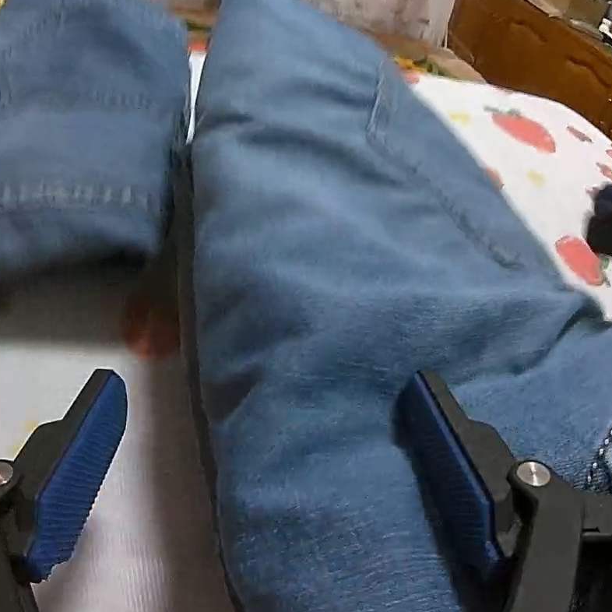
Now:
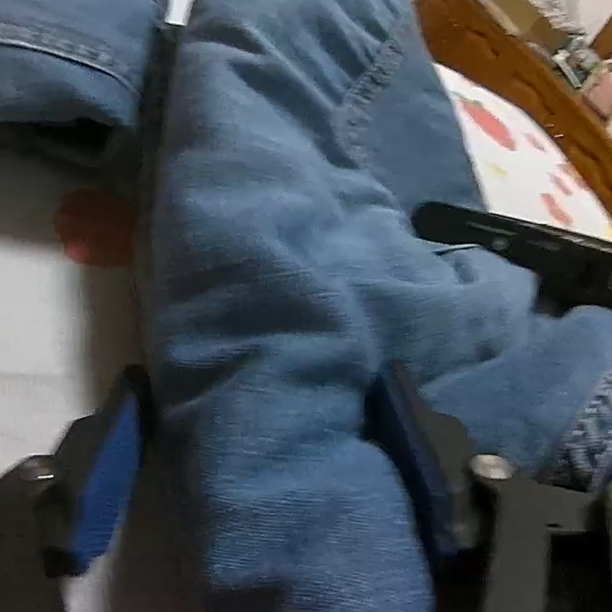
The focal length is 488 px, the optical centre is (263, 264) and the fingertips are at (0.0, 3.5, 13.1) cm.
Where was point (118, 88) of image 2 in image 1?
[142, 223]
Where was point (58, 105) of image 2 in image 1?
[97, 250]
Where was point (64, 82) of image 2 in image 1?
[98, 230]
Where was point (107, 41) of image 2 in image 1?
[129, 182]
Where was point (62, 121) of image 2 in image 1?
[104, 257]
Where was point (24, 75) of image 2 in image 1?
[67, 231]
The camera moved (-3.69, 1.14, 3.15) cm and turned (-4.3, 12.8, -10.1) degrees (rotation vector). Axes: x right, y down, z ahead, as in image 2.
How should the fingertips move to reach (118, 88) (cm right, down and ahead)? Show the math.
Match in image 1: (142, 223)
Lens distortion: too large to triangulate
Estimated depth ≈ 13.9 cm
Right of the camera ≈ -4.5 cm
Down from the camera ≈ -5.5 cm
From the fingertips = (right, down, depth) − fingertips = (-4.5, -5.5, 13.9) − (0.0, 3.5, 13.1) = (-4.5, -9.0, 0.8) cm
Would the fingertips close on that exact spot? no
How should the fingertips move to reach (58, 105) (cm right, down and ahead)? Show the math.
Match in image 1: (97, 250)
Lens distortion: too large to triangulate
Estimated depth ≈ 12.6 cm
Right of the camera ≈ -5.9 cm
Down from the camera ≈ -4.6 cm
From the fingertips = (right, down, depth) − fingertips = (-5.9, -4.6, 12.6) − (0.0, 3.5, 13.1) = (-5.9, -8.1, -0.5) cm
Would the fingertips close on that exact spot? no
